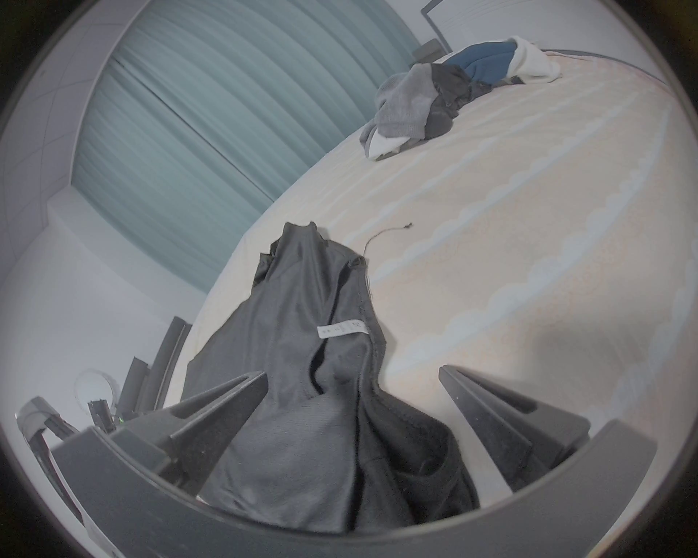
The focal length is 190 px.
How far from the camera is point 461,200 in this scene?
146 mm

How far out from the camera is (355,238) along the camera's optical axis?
0.221 metres

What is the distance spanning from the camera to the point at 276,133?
114.4 centimetres

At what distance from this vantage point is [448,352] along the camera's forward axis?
93 millimetres

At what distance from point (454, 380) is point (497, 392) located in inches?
0.80

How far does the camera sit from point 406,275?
0.144 m

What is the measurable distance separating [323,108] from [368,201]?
1403 mm

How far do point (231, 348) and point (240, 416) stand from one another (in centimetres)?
26.1

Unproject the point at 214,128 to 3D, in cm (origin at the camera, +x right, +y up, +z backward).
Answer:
(-103.6, 115.8, -101.0)

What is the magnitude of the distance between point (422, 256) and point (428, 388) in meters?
0.095

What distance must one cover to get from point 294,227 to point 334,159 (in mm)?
472

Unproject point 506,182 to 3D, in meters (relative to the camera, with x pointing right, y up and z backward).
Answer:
(0.135, 0.082, -0.121)

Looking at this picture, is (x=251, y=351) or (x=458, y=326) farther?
(x=251, y=351)

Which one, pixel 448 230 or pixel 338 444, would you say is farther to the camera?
pixel 448 230

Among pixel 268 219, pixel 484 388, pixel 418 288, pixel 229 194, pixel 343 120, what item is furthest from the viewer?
pixel 229 194

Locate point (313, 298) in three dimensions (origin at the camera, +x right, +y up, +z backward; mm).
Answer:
(-37, -21, -199)

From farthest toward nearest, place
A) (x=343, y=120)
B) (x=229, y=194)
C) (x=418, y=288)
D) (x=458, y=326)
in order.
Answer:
(x=229, y=194), (x=343, y=120), (x=418, y=288), (x=458, y=326)

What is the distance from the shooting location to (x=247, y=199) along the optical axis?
4.820ft

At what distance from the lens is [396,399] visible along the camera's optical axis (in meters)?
0.095

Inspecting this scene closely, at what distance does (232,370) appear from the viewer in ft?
0.765

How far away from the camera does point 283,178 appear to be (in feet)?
4.566

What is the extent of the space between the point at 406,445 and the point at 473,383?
45 millimetres

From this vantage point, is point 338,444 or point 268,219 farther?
point 268,219
